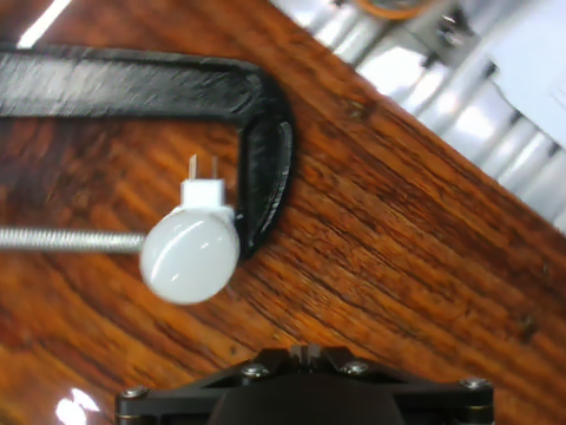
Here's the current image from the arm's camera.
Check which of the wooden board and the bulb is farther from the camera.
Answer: wooden board
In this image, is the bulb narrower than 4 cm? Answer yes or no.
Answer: no
